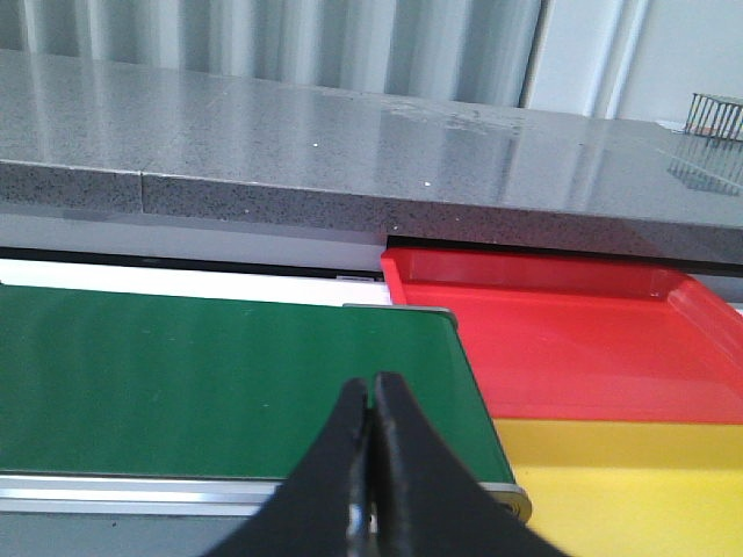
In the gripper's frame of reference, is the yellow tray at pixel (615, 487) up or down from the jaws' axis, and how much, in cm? down by 18.3 cm
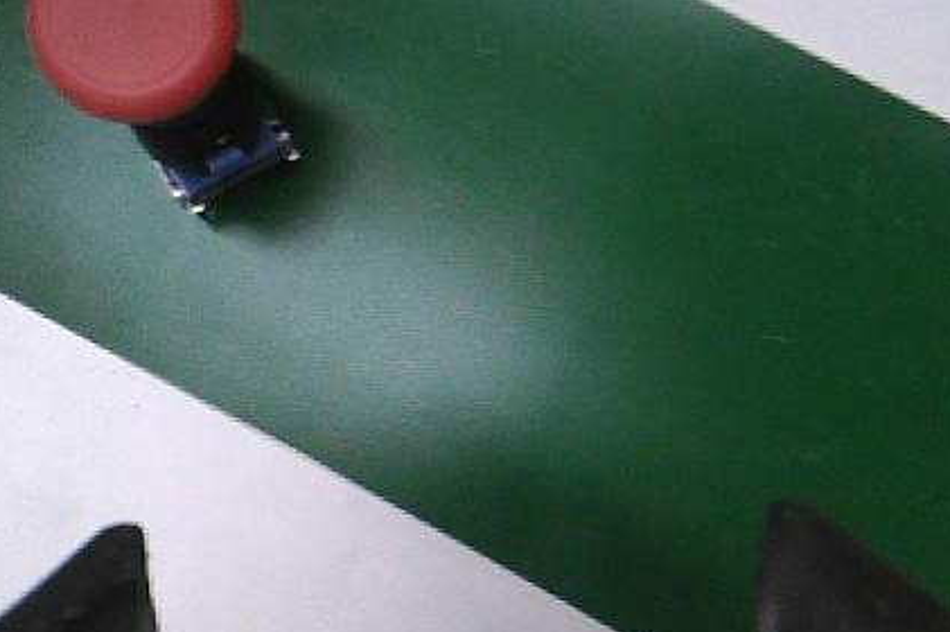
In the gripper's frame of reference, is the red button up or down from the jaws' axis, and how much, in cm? up by 4.9 cm
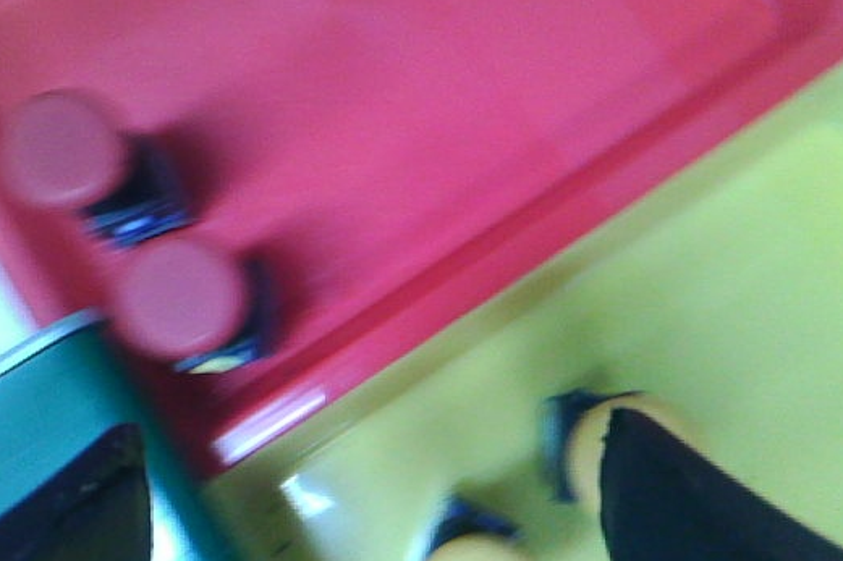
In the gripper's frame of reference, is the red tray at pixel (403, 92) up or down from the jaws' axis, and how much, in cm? up by 2.1 cm
